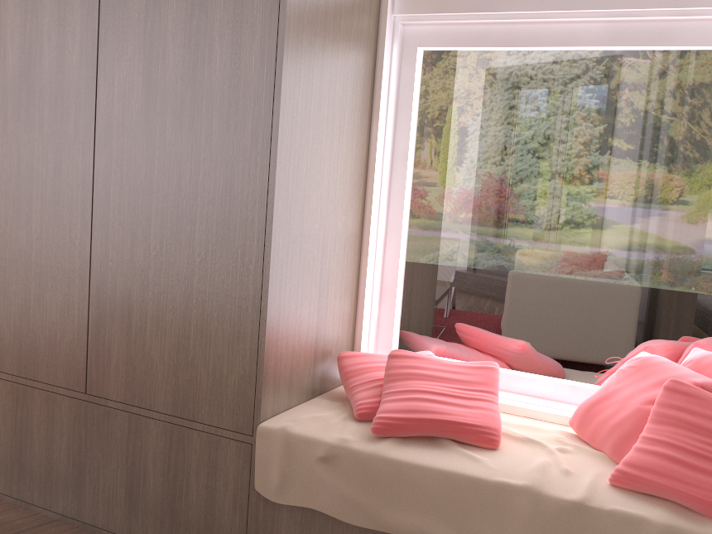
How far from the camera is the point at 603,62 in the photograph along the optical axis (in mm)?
2380

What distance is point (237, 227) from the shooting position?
220 centimetres

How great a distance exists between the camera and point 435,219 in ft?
8.79

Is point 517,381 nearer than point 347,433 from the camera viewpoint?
No

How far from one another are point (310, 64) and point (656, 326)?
1385mm

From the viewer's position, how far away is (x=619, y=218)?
94.1 inches

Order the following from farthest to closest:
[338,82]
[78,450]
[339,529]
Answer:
[78,450]
[338,82]
[339,529]

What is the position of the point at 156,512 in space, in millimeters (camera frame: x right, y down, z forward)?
(-653, 801, 2420)

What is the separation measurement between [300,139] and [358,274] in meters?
0.65

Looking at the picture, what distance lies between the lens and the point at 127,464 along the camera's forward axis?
8.08 feet

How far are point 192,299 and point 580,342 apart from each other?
1293 millimetres

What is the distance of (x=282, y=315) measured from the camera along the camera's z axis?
2.25 meters

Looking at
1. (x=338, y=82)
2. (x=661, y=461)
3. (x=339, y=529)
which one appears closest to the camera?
(x=661, y=461)

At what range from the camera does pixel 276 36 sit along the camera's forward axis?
209 cm

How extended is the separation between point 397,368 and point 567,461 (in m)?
0.59

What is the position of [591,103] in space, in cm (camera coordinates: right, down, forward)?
(78, -54, 241)

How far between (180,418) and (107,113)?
1.01 metres

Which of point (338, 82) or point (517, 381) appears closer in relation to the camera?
point (338, 82)

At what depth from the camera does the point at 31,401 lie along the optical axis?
2.65 m

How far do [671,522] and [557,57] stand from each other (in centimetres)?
150

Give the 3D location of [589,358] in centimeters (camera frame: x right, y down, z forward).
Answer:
(79, 31, 246)

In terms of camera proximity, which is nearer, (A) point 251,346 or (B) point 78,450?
(A) point 251,346

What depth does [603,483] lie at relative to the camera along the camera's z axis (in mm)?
1903
